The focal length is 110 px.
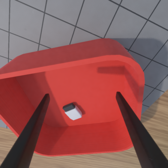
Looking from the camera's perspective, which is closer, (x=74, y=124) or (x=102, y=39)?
(x=102, y=39)

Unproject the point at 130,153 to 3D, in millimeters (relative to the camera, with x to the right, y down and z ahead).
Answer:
(124, 186, 308)

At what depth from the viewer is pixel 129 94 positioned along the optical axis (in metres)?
0.15

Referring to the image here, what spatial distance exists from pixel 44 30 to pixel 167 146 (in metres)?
0.36

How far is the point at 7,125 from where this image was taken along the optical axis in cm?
15.3

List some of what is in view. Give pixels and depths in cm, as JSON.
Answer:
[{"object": "plug", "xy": [72, 111], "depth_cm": 20.1}, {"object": "bin", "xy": [76, 89], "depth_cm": 18.6}]

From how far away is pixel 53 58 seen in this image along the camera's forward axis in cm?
11.6

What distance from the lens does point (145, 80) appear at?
17.6 centimetres

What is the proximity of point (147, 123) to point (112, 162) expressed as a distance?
0.19 meters

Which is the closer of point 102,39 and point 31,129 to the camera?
point 31,129

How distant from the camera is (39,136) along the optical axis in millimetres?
213

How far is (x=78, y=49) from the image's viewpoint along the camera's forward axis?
4.87 inches

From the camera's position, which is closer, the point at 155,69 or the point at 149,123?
the point at 155,69

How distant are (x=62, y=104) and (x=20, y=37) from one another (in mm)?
121

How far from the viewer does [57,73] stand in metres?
0.17

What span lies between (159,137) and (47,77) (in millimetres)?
278

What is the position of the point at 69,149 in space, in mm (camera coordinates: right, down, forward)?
(-25, 115, 200)

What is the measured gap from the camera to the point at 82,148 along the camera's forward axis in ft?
0.65
